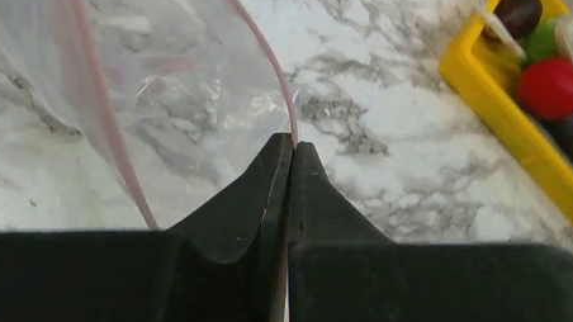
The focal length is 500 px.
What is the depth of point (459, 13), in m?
0.704
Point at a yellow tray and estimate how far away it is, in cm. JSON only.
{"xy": [478, 66], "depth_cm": 59.4}
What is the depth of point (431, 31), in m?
0.662
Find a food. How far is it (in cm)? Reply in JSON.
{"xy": [552, 90], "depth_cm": 61.7}
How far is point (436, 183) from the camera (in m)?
0.587
